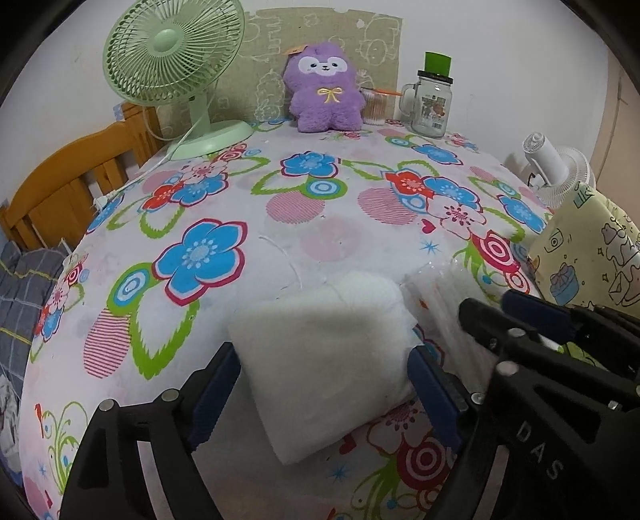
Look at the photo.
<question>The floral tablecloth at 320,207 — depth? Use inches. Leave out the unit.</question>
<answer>8.6</answer>
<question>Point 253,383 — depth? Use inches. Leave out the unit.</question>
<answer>4.2</answer>
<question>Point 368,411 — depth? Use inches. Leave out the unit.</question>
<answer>4.0</answer>
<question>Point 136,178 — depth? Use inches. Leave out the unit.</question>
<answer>12.1</answer>
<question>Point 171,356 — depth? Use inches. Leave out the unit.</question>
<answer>4.9</answer>
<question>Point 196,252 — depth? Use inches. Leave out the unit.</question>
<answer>7.2</answer>
